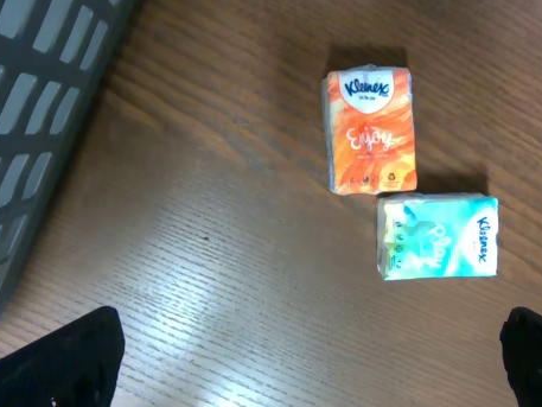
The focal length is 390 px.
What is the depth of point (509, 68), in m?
0.263
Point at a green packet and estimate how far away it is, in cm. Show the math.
Pixel: (437, 228)
Edges: (379, 237), (496, 234)
Size in pixels = sqrt((496 - 379)^2 + (237 - 234)^2) = 117 px
Physical size ≈ 7.4 cm
Distance from the camera = focal length * physical size / size in pixels = 390 * 7.4 / 117 = 24.7 cm
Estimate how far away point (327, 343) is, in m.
0.272
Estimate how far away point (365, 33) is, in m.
0.253
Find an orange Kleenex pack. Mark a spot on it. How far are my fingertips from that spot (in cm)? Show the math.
Where the fingertips would meet: at (305, 331), depth ≈ 9.5 cm
Orange Kleenex pack: at (368, 90), depth ≈ 22.9 cm
Ahead = object depth - fingertip depth = 22.9 - 9.5 = 13.4 cm
Right of the fingertips ≈ 3.6 cm
Down from the fingertips ≈ -9.6 cm
Distance = sqrt(ahead^2 + right^2 + down^2) = sqrt(13.4^2 + 3.6^2 + (-9.6)^2) = 16.9 cm
